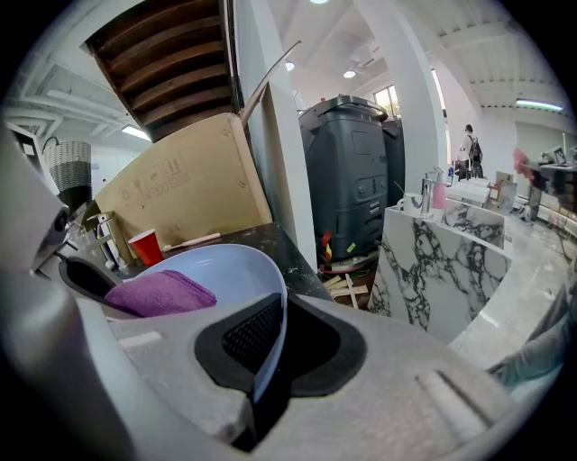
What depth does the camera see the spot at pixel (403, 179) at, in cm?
79.8
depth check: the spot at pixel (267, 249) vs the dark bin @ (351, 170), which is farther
dark bin @ (351, 170)
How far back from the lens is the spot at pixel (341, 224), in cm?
74.4
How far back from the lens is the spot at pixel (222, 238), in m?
0.345
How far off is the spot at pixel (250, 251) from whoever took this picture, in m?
0.166
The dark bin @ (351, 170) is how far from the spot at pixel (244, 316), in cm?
76.5
